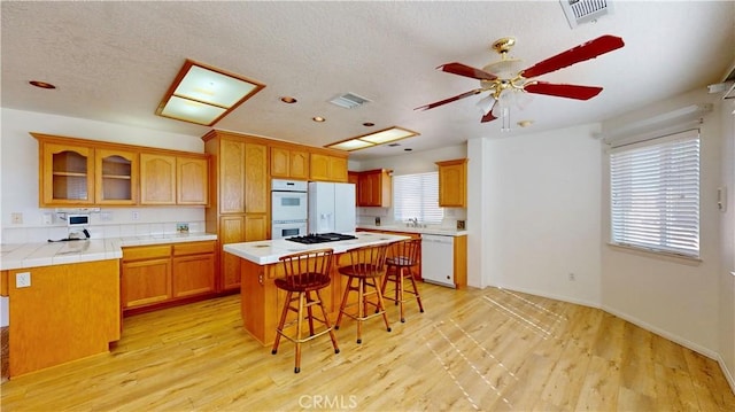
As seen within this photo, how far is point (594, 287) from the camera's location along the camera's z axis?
3.64 meters

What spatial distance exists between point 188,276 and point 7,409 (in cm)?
190

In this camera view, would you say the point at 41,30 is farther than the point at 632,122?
No

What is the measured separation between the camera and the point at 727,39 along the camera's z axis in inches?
72.1

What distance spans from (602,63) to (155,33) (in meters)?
3.00

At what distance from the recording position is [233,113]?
3.22 m

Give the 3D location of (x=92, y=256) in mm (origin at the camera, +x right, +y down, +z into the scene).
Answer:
(-2262, 416, 2402)

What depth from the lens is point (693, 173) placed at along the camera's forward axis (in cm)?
266

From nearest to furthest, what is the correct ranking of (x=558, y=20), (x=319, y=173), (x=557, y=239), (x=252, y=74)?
(x=558, y=20) → (x=252, y=74) → (x=557, y=239) → (x=319, y=173)

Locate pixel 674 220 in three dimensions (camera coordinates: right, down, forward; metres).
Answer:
(2.95, 0.14, 2.80)

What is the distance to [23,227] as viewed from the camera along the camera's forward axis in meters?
3.16

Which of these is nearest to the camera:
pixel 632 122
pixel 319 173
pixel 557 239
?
pixel 632 122

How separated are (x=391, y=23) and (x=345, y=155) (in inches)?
148

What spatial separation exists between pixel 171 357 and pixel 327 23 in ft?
9.32

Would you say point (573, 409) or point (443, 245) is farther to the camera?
point (443, 245)

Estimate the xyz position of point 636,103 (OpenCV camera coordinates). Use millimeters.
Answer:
(2718, -1031, 2947)

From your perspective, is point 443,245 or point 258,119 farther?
point 443,245

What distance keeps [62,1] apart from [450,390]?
127 inches

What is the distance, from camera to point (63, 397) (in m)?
1.96

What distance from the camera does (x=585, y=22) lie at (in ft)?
5.38

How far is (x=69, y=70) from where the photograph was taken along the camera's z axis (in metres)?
2.22

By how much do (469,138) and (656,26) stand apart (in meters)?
2.79

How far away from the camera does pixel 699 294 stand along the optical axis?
2592mm
